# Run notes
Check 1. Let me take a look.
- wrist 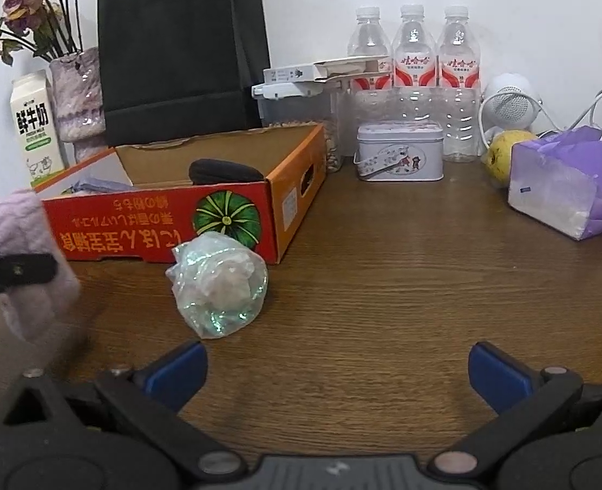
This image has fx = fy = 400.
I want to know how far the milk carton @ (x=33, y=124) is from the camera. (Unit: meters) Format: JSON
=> {"result_m": 0.560}
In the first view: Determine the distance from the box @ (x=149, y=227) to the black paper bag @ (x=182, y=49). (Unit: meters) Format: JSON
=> {"result_m": 0.302}
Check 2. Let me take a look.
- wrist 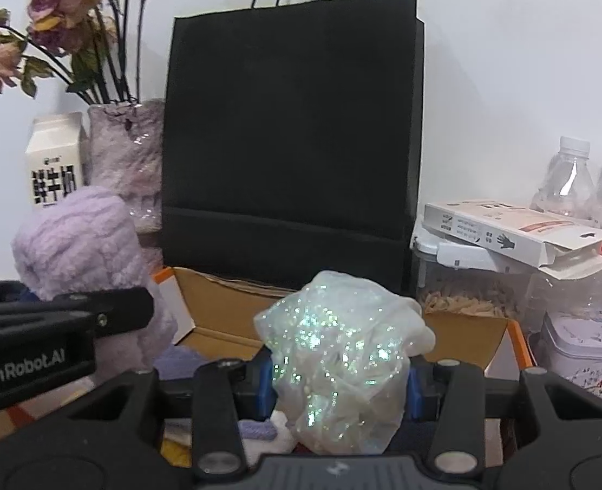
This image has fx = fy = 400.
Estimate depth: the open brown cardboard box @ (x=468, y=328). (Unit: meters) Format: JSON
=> {"result_m": 0.311}
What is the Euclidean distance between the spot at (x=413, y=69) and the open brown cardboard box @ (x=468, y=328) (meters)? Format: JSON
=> {"result_m": 0.213}
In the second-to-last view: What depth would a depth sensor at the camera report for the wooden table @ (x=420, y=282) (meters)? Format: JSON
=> {"result_m": 0.279}
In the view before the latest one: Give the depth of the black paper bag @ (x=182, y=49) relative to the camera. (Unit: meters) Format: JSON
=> {"result_m": 0.493}
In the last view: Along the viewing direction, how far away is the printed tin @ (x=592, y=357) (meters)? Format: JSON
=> {"result_m": 0.265}
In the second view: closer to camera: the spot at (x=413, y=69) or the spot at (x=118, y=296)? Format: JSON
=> {"result": "spot at (x=118, y=296)"}
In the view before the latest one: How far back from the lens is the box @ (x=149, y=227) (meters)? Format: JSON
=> {"result_m": 0.333}
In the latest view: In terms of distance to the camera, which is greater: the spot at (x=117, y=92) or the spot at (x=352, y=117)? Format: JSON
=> {"result": "spot at (x=117, y=92)"}
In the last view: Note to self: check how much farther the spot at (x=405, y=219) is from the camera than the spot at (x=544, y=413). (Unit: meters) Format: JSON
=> {"result_m": 0.252}
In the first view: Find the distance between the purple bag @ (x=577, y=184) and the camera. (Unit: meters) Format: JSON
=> {"result_m": 0.289}
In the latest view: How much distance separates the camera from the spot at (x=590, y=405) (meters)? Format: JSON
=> {"result_m": 0.064}
